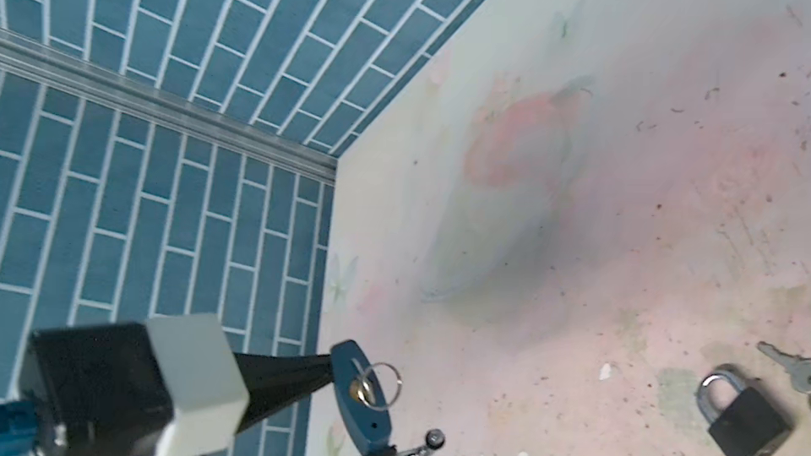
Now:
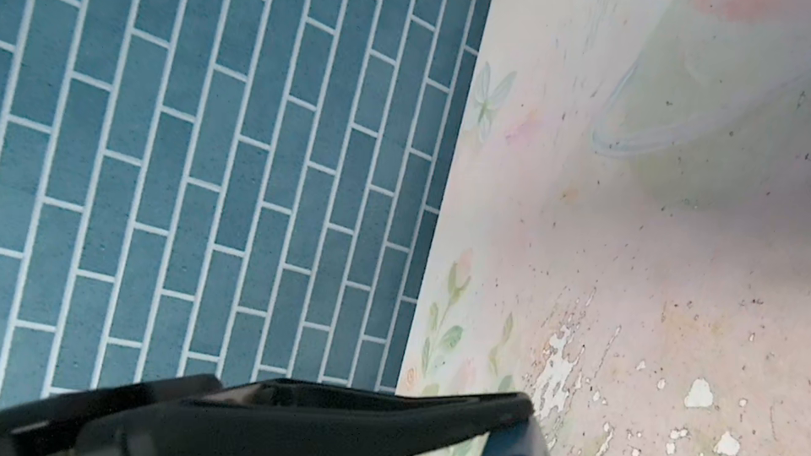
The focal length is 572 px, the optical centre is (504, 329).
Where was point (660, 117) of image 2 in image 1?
[461, 264]
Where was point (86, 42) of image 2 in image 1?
out of view
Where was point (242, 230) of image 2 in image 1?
hidden
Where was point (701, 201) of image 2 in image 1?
[497, 316]
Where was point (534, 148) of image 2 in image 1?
[379, 310]
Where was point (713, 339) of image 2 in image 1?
[523, 417]
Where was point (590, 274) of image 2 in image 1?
[435, 397]
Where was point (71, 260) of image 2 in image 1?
out of view
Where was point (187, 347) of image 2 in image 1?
out of view
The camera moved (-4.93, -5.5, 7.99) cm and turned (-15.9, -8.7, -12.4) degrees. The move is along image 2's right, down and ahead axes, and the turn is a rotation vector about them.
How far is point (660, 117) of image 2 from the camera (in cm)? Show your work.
Match in image 1: (461, 264)
Lens distortion: small, but non-square pixels can throw off triangulation
Depth by eye ≈ 43.8 cm
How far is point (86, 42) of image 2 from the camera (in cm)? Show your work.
Match in image 1: out of view, so can't triangulate
Depth by eye ≈ 59.9 cm
